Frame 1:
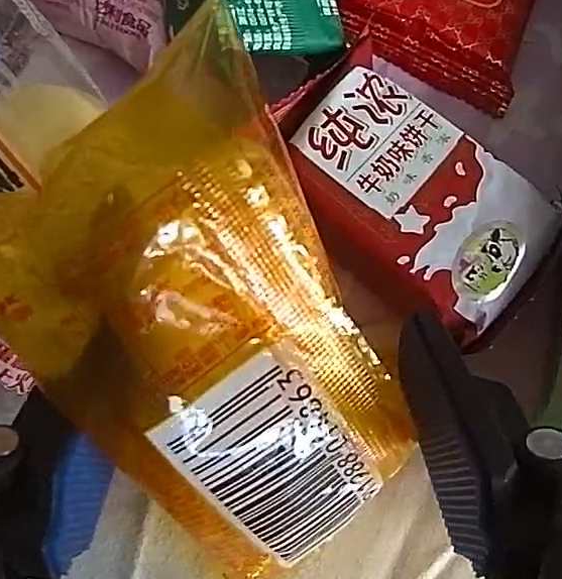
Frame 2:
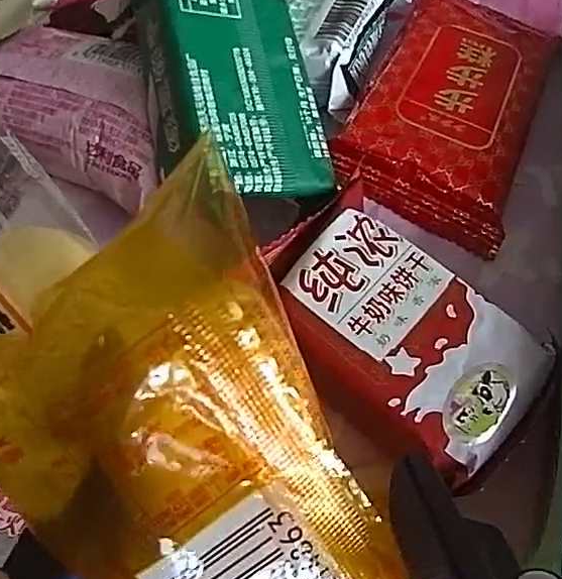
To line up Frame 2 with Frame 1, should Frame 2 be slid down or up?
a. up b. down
a.
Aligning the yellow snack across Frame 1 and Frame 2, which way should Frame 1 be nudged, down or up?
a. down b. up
a.
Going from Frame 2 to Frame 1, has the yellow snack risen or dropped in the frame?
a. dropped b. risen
b.
